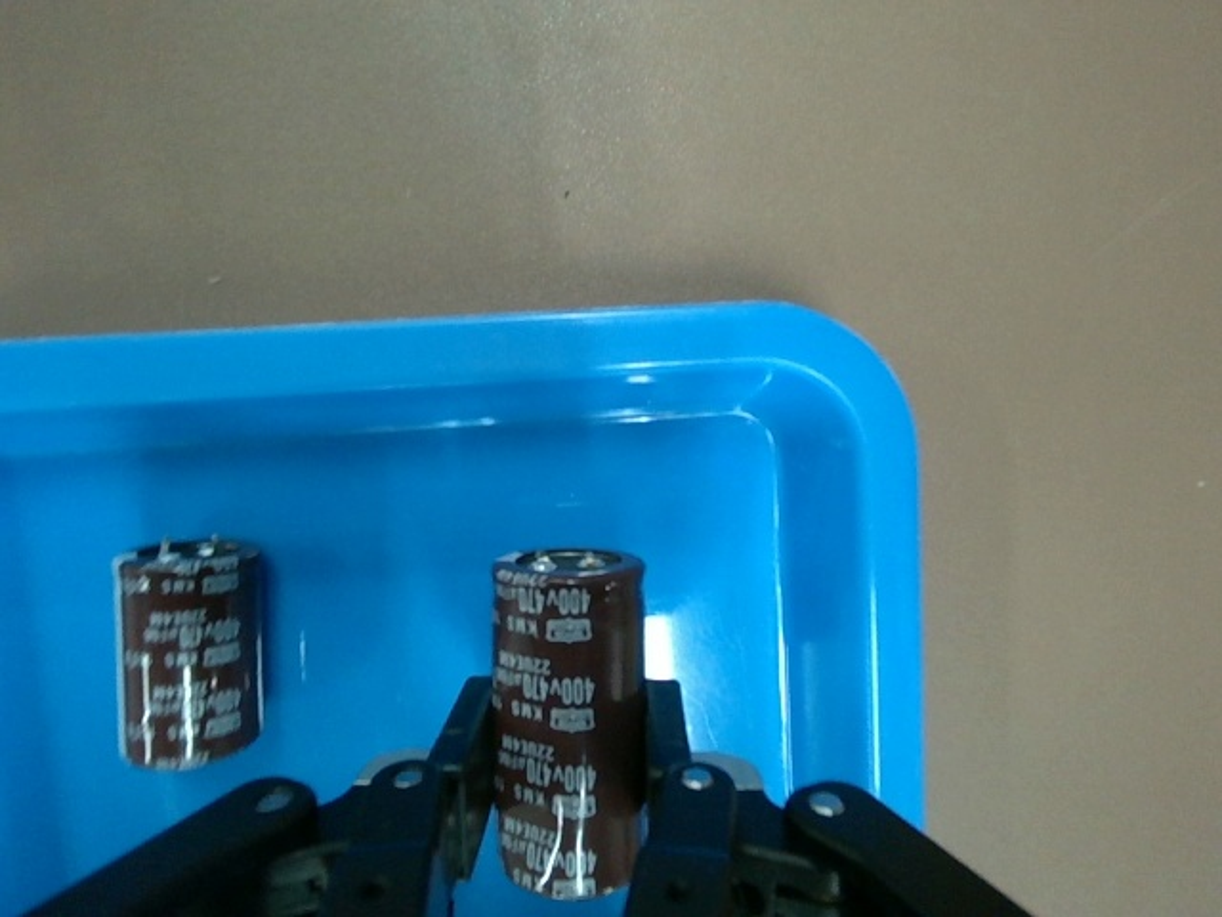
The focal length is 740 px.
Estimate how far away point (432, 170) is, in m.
0.184
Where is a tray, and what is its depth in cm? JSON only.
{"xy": [728, 444], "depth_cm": 19.4}
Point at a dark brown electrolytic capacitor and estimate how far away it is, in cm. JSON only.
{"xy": [566, 612], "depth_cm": 12.9}
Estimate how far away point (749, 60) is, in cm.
18.8
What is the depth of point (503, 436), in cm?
18.8
